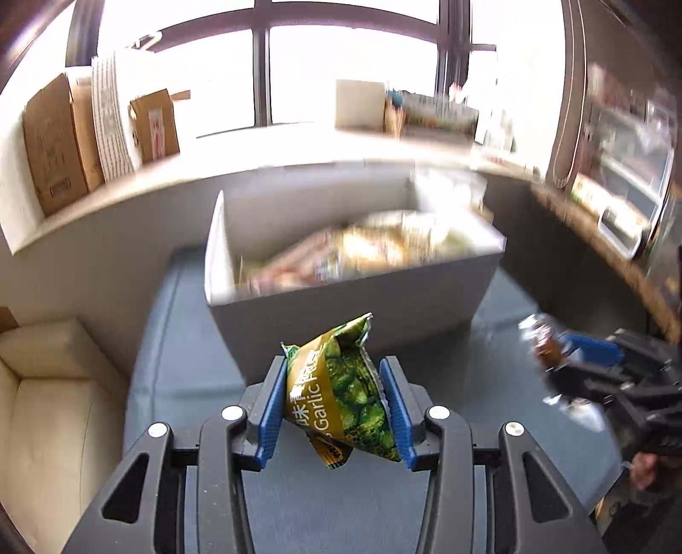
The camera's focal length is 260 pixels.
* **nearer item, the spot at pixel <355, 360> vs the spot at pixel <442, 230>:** the spot at pixel <355, 360>
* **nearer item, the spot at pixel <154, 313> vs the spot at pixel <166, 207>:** the spot at pixel <154, 313>
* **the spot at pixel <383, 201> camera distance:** 39 centimetres
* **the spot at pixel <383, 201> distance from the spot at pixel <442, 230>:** 16 centimetres
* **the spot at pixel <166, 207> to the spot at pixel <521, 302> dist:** 62 centimetres
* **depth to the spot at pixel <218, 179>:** 38 centimetres
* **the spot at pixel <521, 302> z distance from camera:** 35 centimetres
